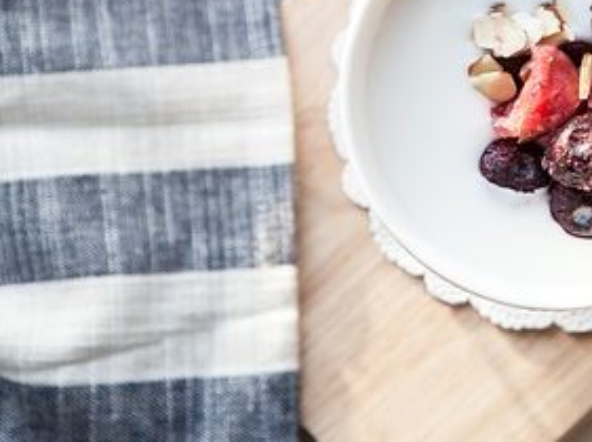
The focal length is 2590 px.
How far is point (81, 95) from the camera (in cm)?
90.8
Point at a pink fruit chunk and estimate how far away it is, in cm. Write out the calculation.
Position in the image: (540, 97)
Endpoints: (508, 137), (567, 57)
Size in the image = sqrt((567 - 508)**2 + (137 - 57)**2) = 99 px
Real size ~ 3.2 cm
Distance = focal length * real size / size in the image = 2590 * 3.2 / 99 = 83.7 cm
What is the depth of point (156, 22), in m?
0.913
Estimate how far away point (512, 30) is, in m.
0.850
